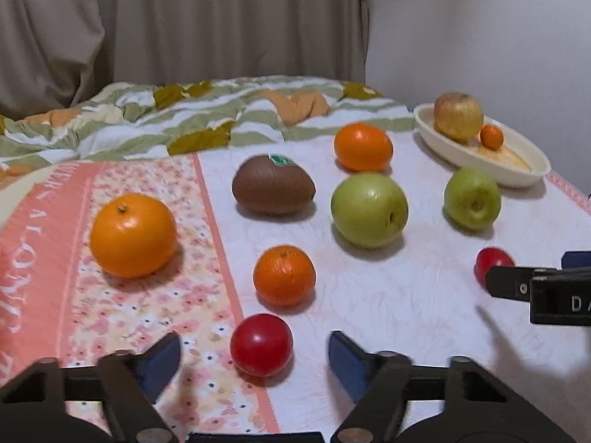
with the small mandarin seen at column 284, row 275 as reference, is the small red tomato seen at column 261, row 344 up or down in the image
down
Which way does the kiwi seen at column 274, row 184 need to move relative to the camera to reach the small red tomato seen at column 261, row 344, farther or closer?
closer
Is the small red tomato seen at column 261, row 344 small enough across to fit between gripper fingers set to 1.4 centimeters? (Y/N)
N
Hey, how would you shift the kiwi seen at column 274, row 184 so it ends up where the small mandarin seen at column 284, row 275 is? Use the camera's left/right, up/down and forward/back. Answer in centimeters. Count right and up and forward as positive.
0.2, -6.4, -5.6
